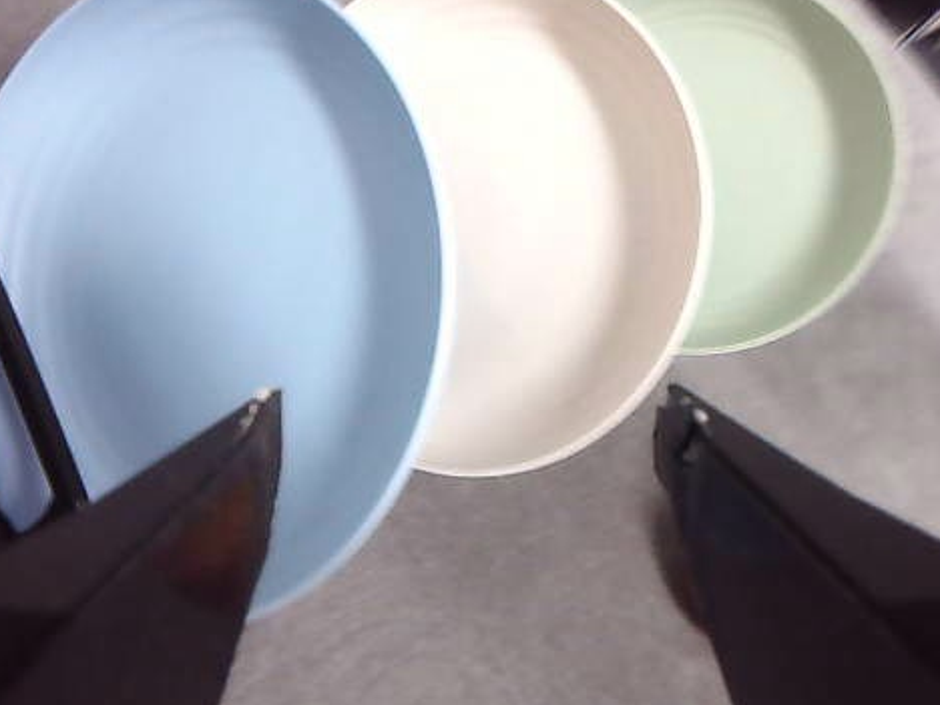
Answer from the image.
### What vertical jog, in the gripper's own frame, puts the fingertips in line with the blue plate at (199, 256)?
Move 1.7 in down.

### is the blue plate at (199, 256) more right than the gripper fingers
No

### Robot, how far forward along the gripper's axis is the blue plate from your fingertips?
About 6.7 in, forward only.

